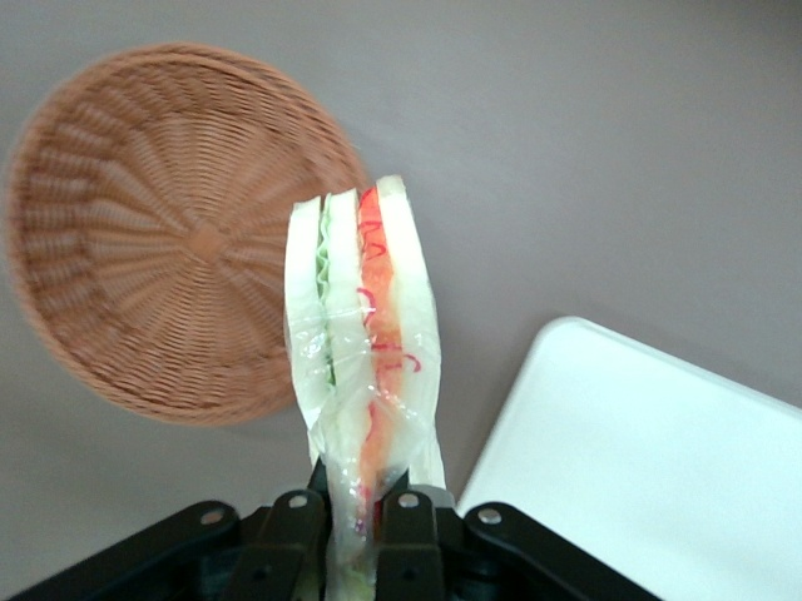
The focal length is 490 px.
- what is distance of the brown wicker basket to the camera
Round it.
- 41 centimeters
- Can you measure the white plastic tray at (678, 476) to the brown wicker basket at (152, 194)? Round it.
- 54 centimeters
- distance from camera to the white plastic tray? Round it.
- 46 centimeters
